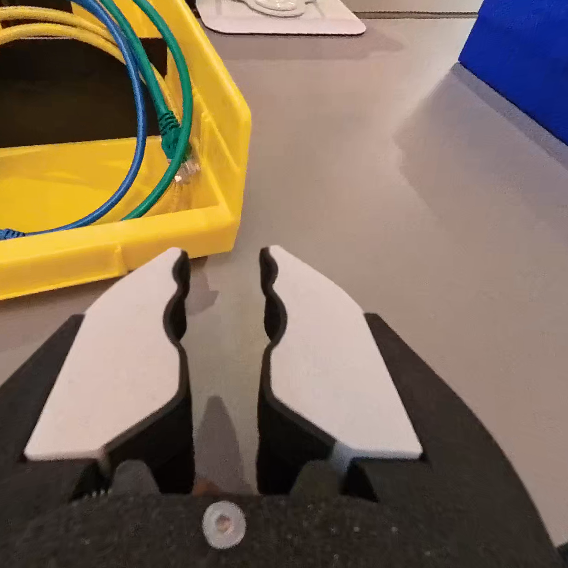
Question: What depth does the camera see the yellow bin at x=63, y=267 at?
Answer: About 159 millimetres

Question: Quick check: how far is the yellow bin at x=63, y=267 from pixel x=485, y=468?
Answer: About 174 millimetres

Question: So how far away from us is pixel x=525, y=82 in this picture?
Answer: About 430 millimetres

Question: Estimate depth: pixel x=235, y=209.
Answer: About 182 millimetres

Question: Tell me how far into the scene pixel x=181, y=24 sits, measured from the camera.
Answer: About 207 millimetres

Question: What depth would a depth sensor at the camera report for pixel x=485, y=468?
Answer: About 66 millimetres

Question: the depth at pixel x=477, y=1?
Answer: About 662 millimetres

